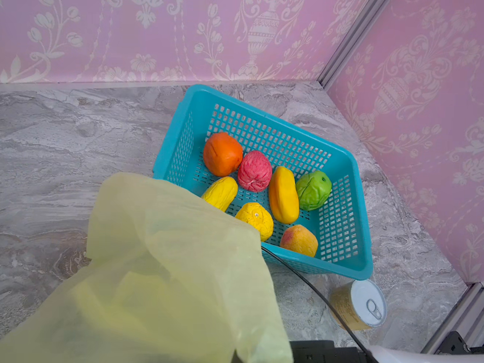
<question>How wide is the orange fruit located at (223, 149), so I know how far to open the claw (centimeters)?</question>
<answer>6.9 cm</answer>
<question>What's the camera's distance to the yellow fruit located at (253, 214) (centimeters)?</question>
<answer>40.3 cm</answer>
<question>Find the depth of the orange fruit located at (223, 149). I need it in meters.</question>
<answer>0.440 m</answer>
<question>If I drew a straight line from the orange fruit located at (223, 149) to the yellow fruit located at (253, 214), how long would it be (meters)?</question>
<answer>0.124 m</answer>
